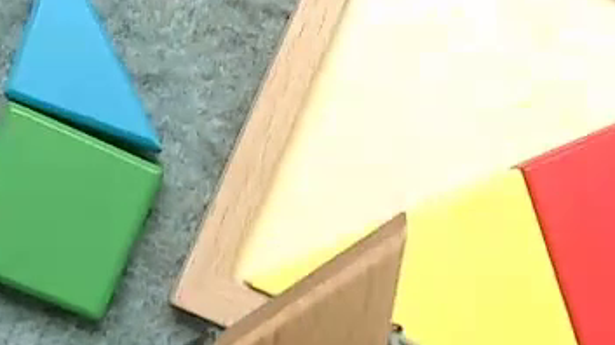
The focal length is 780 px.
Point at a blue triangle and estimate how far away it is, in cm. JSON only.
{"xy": [68, 74], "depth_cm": 16.3}
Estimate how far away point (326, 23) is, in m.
0.173
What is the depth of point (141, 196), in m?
0.166
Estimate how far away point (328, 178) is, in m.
0.180
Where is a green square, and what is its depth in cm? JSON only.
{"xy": [58, 202], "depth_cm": 16.3}
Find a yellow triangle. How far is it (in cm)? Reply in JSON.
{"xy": [479, 298], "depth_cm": 18.1}
